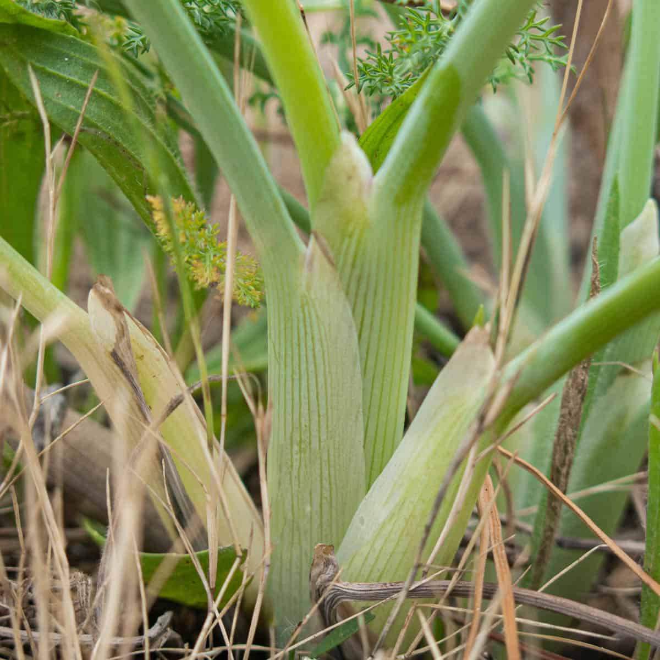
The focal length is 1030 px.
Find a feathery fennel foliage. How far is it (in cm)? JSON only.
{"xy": [207, 251], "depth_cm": 25.8}
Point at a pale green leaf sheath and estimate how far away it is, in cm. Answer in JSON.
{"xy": [311, 428], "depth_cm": 24.8}
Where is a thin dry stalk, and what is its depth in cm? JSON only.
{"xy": [564, 445], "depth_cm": 28.0}
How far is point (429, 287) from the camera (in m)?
0.377
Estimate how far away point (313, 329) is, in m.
0.244
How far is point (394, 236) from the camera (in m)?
0.240
